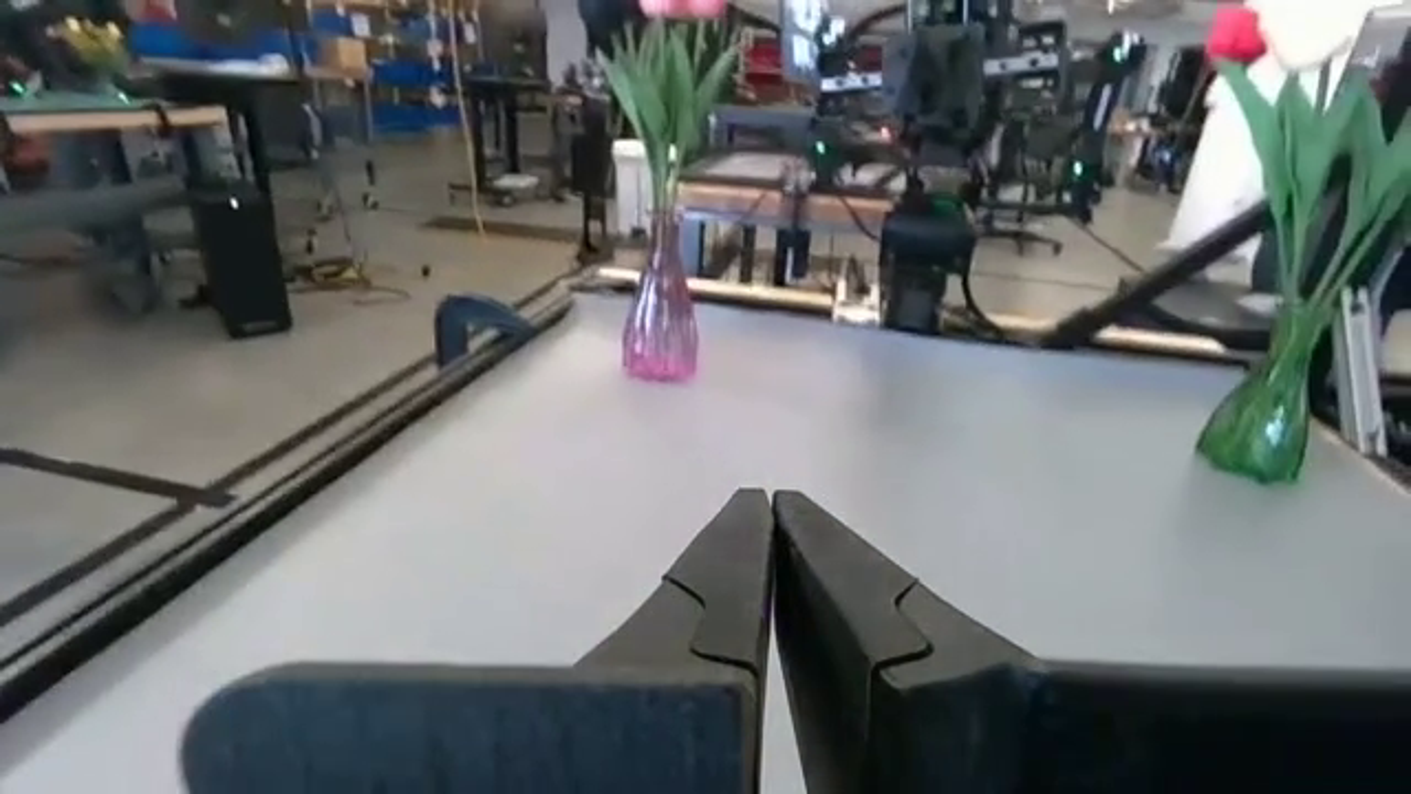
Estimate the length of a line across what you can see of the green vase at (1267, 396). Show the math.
True span: about 12.7 cm
Endpoints: (1243, 475), (1297, 304)
Span in pixels = sqrt((1297 - 1243)^2 + (475 - 304)^2) = 179 px
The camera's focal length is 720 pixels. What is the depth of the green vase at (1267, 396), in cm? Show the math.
Depth = focal length * true span / span in pixels = 720 * 12.7 / 179 = 51.1 cm
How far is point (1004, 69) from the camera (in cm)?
52.0
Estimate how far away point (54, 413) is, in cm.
237.2
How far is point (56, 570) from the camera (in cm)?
167.8
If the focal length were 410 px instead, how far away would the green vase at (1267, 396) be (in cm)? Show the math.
Depth = focal length * true span / span in pixels = 410 * 12.7 / 179 = 29.1 cm
